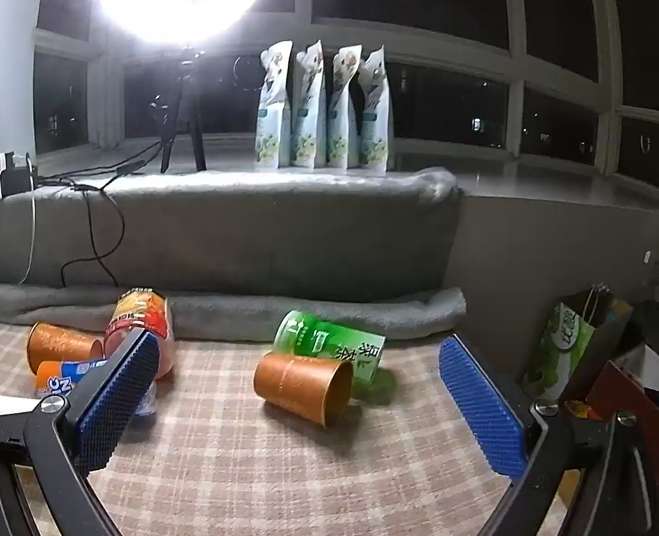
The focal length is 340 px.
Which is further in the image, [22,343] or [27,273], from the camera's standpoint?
[27,273]

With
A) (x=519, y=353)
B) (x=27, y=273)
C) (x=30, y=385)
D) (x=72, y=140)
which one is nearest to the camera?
(x=30, y=385)

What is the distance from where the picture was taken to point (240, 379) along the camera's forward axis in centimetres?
36.2

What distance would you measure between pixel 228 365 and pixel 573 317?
1.903 ft

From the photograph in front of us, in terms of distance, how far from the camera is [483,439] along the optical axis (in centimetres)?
7.6

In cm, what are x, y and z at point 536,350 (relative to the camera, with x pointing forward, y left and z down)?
(60.0, -43.3, 17.9)

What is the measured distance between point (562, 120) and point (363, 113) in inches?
49.72

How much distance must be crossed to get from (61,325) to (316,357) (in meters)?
0.38

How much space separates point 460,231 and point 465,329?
0.594ft

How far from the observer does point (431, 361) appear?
0.40 meters

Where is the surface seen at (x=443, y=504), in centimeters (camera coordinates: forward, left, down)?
(22.6, -10.1, 20.3)

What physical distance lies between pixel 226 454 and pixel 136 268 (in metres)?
0.28

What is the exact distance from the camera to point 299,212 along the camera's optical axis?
0.41 m

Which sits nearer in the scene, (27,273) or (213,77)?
(27,273)

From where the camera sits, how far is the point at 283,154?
54.8cm

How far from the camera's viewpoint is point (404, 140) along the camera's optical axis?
1144 millimetres

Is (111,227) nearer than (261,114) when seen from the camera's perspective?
Yes

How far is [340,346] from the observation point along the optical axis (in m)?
0.35

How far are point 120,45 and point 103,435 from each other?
1.28m

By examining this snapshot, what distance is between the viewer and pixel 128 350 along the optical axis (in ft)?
0.28

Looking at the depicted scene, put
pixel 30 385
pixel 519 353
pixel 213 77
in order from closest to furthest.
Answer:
1. pixel 30 385
2. pixel 519 353
3. pixel 213 77

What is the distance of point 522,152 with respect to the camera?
1221mm

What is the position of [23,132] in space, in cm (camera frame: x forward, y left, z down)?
(49.8, 70.6, -30.1)
